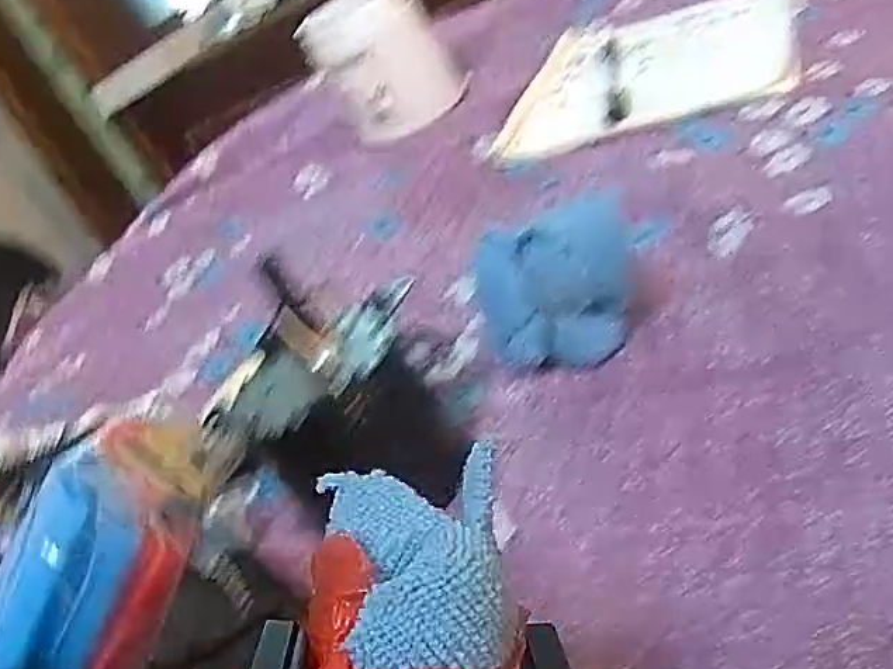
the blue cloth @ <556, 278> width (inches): 2.1
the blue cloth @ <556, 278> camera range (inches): 10.6
